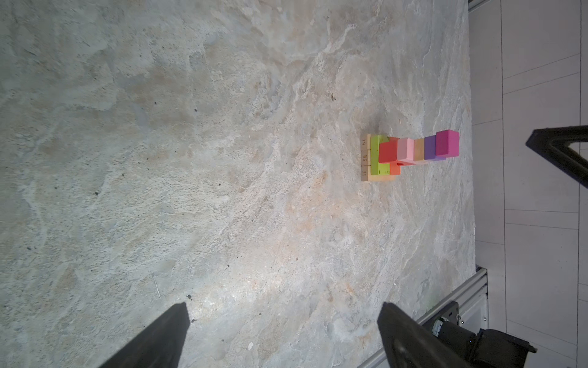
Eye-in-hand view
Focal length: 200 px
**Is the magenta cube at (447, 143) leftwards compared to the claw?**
no

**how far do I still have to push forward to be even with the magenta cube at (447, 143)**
About 20.3 cm.

